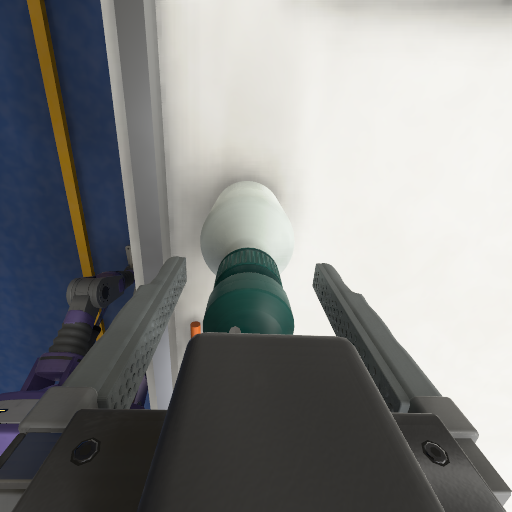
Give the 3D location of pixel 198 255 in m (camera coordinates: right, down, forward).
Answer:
(-0.062, -0.001, 0.283)

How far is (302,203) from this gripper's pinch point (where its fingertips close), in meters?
0.126

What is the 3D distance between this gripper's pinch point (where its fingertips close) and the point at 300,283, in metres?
0.144

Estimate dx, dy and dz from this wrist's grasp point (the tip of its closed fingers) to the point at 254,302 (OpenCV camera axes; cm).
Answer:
(0.3, 0.6, -8.0)

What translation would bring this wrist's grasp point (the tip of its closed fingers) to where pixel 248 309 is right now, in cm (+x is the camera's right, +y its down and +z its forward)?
(0.1, 0.8, -8.1)

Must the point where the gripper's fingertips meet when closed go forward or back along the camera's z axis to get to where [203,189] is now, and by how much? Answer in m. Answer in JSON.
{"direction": "forward", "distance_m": 0.088}

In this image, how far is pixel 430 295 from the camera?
0.312 meters

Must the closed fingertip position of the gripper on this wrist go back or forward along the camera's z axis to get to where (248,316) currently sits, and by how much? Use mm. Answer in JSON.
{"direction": "back", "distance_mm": 81}

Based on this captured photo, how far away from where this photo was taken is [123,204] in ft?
3.732

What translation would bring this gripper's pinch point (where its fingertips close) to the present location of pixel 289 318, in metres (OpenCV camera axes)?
(0.015, 0.012, -0.074)

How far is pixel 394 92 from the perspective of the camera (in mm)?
231

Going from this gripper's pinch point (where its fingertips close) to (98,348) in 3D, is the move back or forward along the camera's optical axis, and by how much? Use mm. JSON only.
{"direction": "back", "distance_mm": 82}

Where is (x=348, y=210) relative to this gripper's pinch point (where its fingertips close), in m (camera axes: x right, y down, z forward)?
(0.098, -0.057, 0.101)

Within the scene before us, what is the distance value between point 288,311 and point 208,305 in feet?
0.095

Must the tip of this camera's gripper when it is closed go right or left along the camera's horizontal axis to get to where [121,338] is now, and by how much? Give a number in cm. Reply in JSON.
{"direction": "left", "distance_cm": 4.3}

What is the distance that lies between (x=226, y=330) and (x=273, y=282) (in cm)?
2.6

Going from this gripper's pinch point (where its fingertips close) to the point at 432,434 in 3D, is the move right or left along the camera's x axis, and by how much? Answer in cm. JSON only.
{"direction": "right", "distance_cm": 4.1}

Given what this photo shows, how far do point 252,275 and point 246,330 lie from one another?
22mm

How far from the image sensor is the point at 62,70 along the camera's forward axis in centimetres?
95.0

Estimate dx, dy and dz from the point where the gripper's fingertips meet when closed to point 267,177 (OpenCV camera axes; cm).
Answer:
(1.4, -8.6, 8.6)
